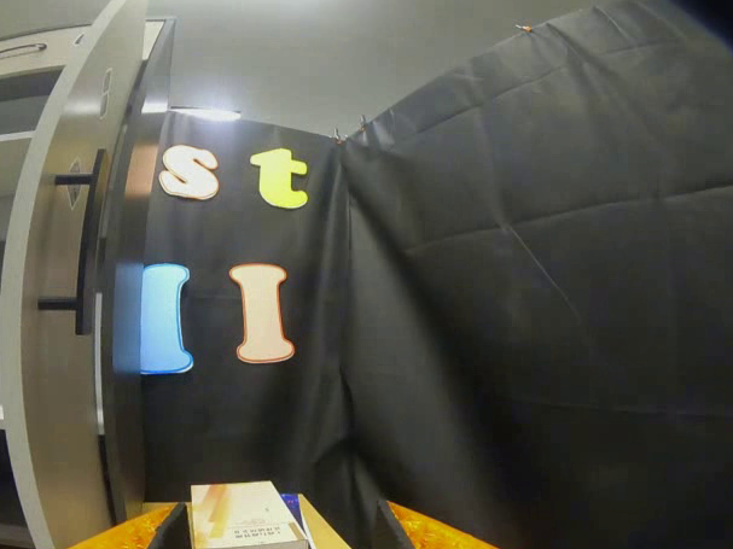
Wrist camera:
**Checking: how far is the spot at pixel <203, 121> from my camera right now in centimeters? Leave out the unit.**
116.0

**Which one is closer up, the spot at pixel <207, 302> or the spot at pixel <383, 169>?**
spot at pixel <207, 302>

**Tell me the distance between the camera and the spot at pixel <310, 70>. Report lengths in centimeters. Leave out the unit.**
158.5

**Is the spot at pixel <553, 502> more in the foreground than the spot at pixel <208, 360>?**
yes

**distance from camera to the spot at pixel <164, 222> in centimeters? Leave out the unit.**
93.5

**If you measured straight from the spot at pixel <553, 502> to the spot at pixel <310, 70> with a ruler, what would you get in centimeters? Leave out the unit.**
196.4

